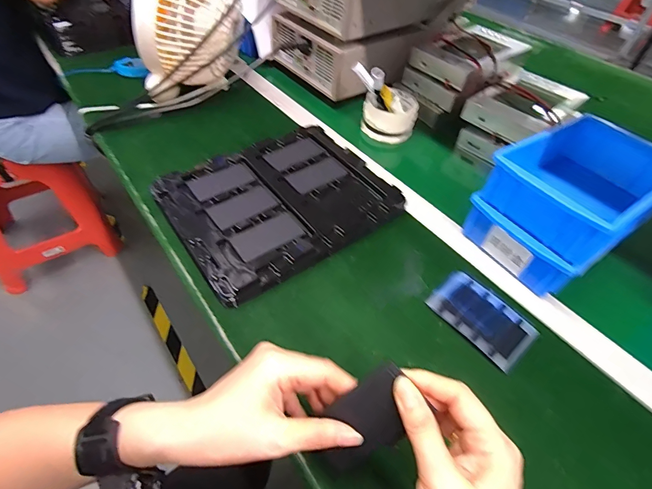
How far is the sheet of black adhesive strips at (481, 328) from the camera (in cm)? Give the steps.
Edges: (441, 284), (523, 354)
Real span ≈ 11.7 cm
Span in the image = √((523 - 441)² + (354 - 284)²) = 108 px
Focal length ≈ 370 px
Distance from the camera = focal length × real span / span in the image = 370 × 11.7 / 108 = 40.1 cm
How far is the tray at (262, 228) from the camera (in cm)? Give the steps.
Edges: (189, 254), (362, 160)
Real span ≈ 26.4 cm
Span in the image = √((362 - 189)² + (254 - 160)²) = 197 px
Distance from the camera = focal length × real span / span in the image = 370 × 26.4 / 197 = 49.6 cm
